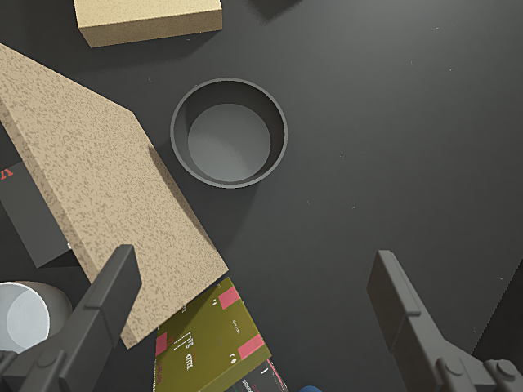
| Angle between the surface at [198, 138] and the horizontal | 0° |
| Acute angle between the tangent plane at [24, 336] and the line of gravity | 90° |
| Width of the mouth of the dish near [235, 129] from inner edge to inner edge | 3.9 inches |
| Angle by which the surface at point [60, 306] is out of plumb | 6° |
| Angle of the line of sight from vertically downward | 12° |
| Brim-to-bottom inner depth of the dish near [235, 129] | 1.0 inches |
